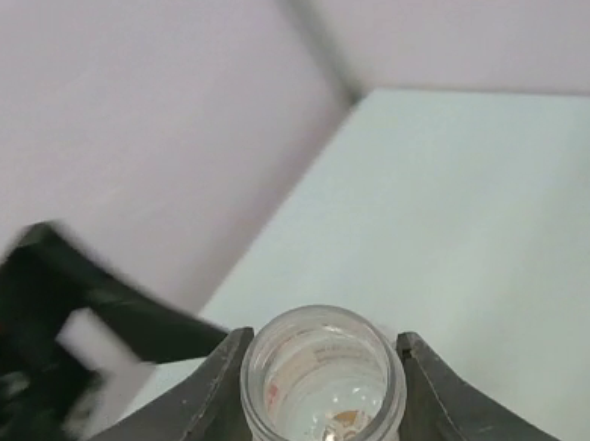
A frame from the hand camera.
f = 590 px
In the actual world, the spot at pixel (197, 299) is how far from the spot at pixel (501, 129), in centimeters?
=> 53.1
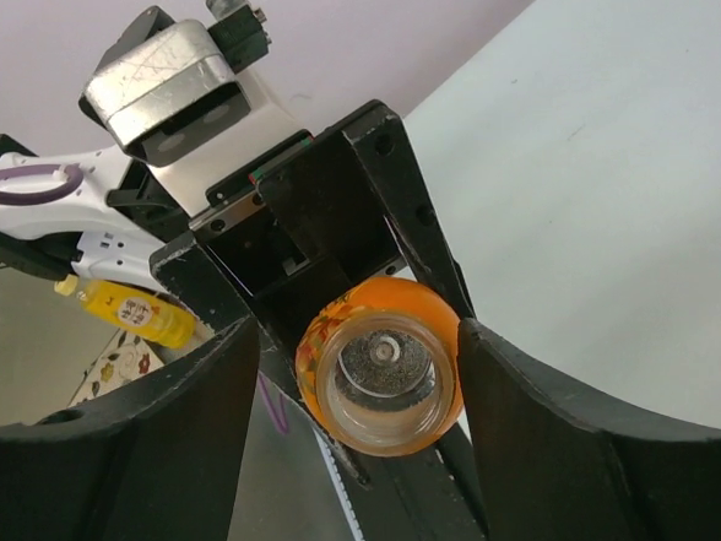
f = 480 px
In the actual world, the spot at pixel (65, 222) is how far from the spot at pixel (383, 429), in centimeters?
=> 34.1
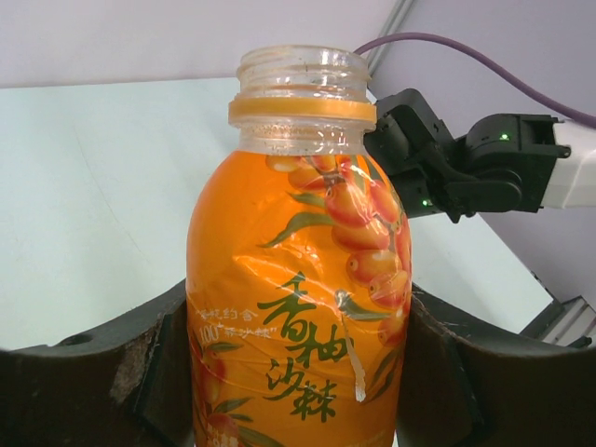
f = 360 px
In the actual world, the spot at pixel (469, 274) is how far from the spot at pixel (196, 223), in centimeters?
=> 66.5
